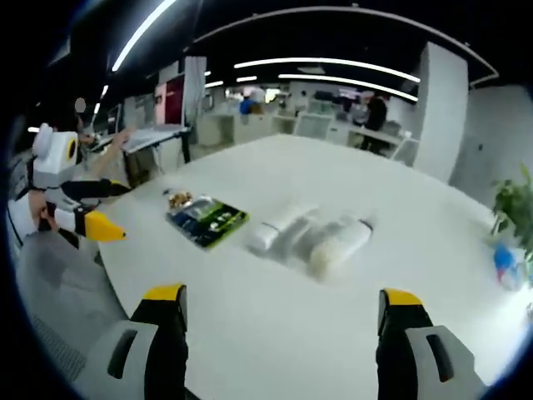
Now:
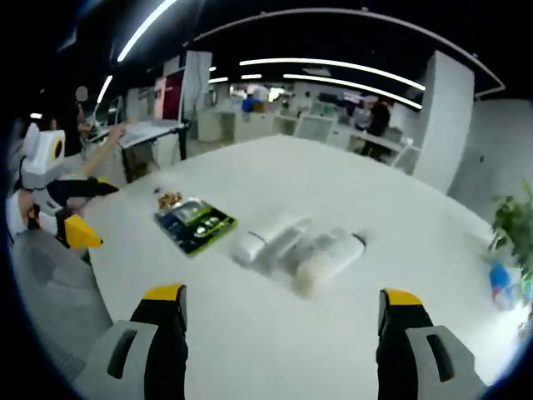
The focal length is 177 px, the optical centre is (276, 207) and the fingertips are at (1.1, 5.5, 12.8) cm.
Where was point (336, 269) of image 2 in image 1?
[346, 253]
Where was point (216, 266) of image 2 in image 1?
[231, 257]
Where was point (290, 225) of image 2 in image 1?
[300, 215]
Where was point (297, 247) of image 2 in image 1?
[309, 233]
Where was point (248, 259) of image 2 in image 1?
[264, 248]
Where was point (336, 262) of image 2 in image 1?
[345, 246]
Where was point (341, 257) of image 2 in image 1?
[350, 242]
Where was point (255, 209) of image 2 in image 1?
[264, 204]
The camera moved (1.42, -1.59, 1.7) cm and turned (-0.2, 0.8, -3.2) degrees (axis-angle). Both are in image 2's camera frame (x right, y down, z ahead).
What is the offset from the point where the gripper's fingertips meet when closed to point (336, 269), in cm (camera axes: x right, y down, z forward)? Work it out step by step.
Same point in image 1: (346, 253)
Lens distortion: too large to triangulate
Estimated depth ~ 23.0 cm
Right of the camera ~ 8.6 cm
Down from the camera ~ 8.7 cm
Offset = (right, down, depth) - fingertips = (8.6, 8.7, 23.0) - (1.1, 5.5, 12.8) = (7.5, 3.2, 10.2) cm
Between the fingers? no
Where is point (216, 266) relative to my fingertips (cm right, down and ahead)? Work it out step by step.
Same point in image 1: (231, 257)
Lens distortion: too large to triangulate
Estimated depth ~ 24.8 cm
Right of the camera ~ -9.1 cm
Down from the camera ~ 8.9 cm
Offset = (right, down, depth) - fingertips = (-9.1, 8.9, 24.8) - (1.1, 5.5, 12.8) = (-10.2, 3.4, 12.0) cm
Between the fingers? no
